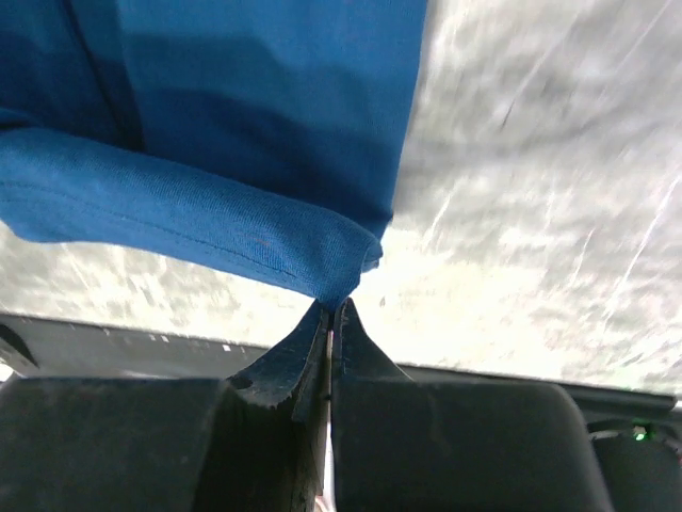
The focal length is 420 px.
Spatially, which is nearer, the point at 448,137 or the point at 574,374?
the point at 448,137

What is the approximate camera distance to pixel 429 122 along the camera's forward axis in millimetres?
160

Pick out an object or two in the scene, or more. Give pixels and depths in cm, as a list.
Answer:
- hem (214, 224): 12.3 cm

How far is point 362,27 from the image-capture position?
13.3 cm

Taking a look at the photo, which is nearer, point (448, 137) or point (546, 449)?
point (546, 449)

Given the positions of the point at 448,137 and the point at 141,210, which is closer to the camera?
the point at 141,210

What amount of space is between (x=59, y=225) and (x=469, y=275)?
0.595 ft

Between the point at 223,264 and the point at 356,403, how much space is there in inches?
4.29

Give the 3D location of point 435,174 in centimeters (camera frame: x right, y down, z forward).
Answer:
(3.6, -3.4, 17.7)

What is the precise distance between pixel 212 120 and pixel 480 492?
6.54 inches

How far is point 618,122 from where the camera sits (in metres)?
0.148

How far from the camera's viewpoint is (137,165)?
128 millimetres

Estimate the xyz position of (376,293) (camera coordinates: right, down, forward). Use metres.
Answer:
(0.016, 0.023, 0.244)

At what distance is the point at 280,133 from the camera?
0.163 metres

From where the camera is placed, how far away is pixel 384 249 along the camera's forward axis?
21.6 centimetres

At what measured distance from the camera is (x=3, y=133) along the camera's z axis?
0.437 feet

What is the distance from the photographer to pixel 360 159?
16.5 centimetres

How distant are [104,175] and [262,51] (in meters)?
0.067
